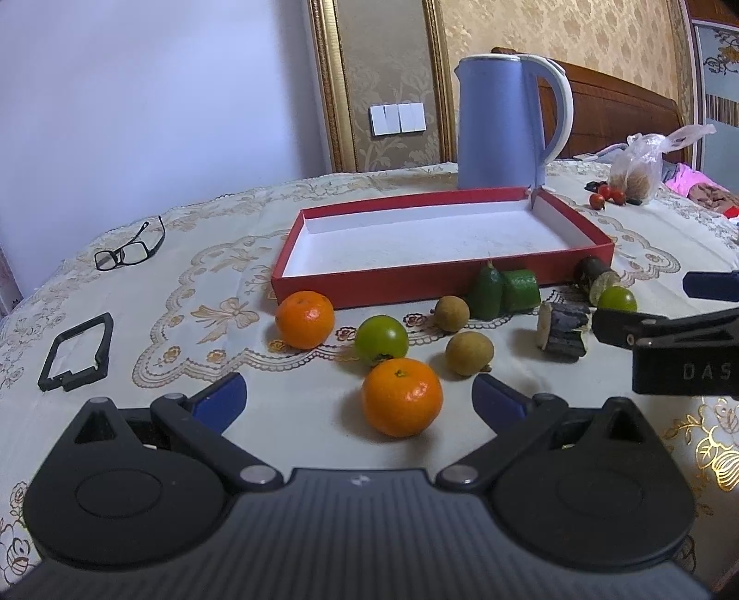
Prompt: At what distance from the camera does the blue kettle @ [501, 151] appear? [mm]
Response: Approximately 451mm.

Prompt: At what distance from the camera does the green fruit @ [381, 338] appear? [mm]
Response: Approximately 210mm.

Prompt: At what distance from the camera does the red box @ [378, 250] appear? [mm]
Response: Approximately 369mm.

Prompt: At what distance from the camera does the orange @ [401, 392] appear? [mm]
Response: Approximately 163mm.

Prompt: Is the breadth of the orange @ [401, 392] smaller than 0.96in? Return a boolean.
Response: False

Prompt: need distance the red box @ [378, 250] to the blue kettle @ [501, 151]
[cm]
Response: Approximately 26.5cm.

